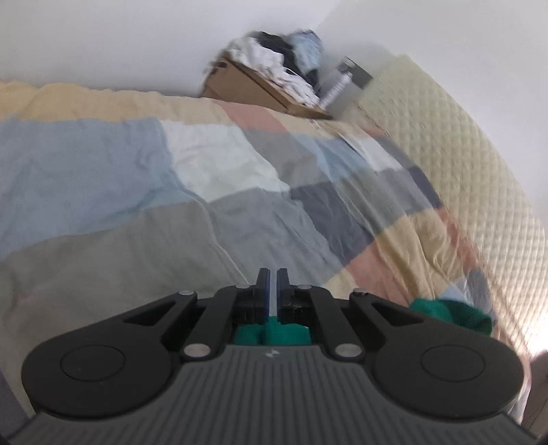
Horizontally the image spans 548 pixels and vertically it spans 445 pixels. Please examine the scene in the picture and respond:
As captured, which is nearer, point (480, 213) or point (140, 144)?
point (140, 144)

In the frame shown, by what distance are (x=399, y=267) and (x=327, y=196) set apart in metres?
0.236

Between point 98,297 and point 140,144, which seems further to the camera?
point 140,144

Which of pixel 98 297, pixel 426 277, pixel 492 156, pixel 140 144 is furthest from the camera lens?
pixel 492 156

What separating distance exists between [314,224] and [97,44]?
0.888 metres

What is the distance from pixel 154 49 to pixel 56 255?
922 mm

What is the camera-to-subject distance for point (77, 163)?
8.55 inches

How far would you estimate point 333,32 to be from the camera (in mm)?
1116

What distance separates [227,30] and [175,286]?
108.0cm

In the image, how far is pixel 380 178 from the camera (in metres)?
0.736

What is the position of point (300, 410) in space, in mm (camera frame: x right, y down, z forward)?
(5, 38, 42)

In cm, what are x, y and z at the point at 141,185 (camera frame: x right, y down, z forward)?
(-14.8, -3.7, 26.2)

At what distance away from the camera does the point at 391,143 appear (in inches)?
34.70

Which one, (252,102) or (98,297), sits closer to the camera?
(98,297)

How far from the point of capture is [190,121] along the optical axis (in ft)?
1.340

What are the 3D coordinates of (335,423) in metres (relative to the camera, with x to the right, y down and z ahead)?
(0.012, 0.039, 0.038)

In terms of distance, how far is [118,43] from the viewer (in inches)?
24.15

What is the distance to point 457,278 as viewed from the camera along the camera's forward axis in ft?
2.044

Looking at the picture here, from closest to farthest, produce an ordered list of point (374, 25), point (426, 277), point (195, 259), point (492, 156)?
1. point (195, 259)
2. point (426, 277)
3. point (492, 156)
4. point (374, 25)

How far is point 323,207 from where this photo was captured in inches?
19.52

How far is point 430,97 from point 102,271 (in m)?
1.237

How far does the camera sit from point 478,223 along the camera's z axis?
0.887 metres

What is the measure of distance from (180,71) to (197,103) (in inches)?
25.48
